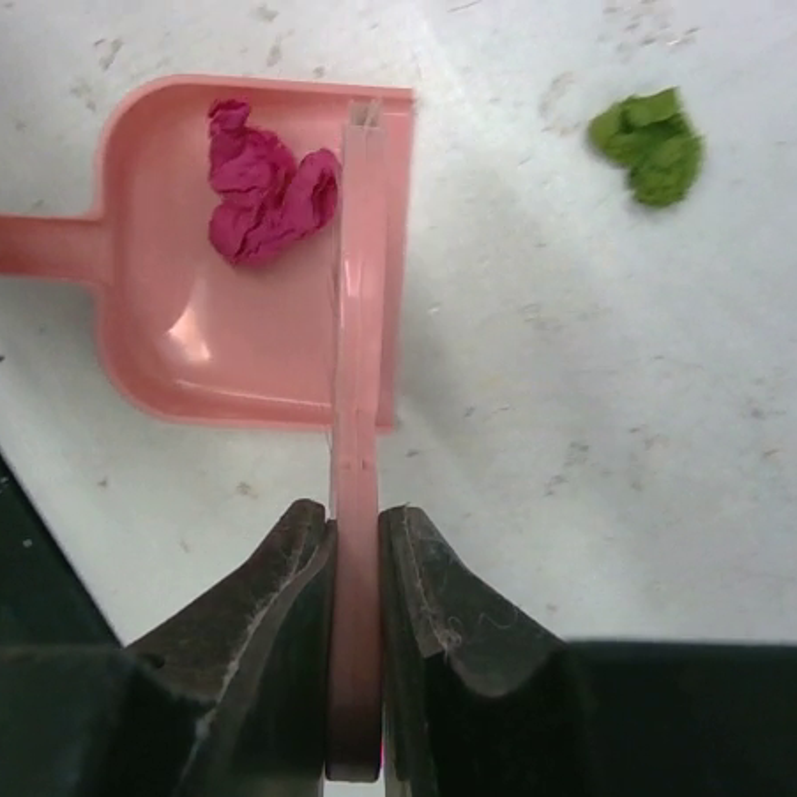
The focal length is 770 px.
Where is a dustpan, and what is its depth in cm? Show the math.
Position in the image: (212, 327)
Opposite edges: (172, 420), (194, 76)
Size in the image = √((194 - 172)² + (420 - 76)²) = 345 px
Physical size ≈ 14.5 cm
Depth = focal length × physical size / size in the image = 770 × 14.5 / 345 = 32.4 cm
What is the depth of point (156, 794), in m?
0.040
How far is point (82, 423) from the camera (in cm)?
36.7
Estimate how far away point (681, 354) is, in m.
0.332
